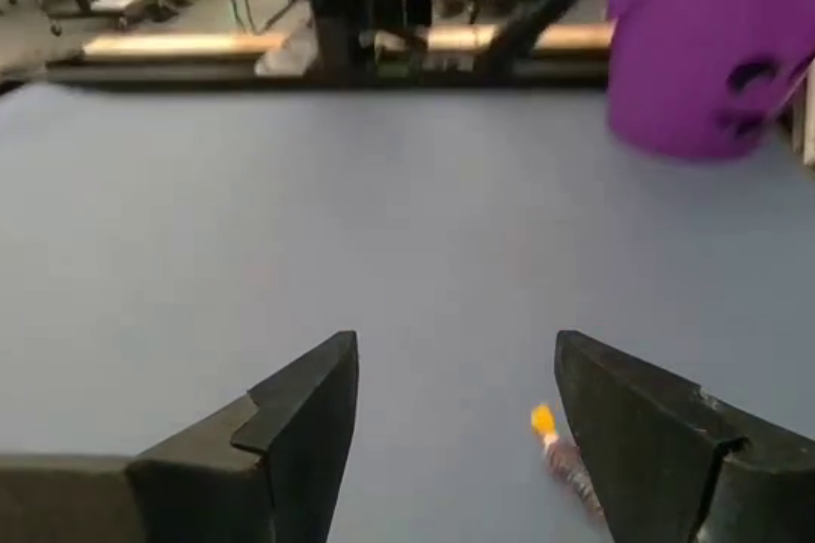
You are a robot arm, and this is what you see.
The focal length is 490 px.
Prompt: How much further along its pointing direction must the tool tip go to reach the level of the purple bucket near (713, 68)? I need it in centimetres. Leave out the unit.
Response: 22.8

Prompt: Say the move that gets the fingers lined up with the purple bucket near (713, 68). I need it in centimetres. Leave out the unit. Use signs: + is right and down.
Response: (17.3, -7.4)

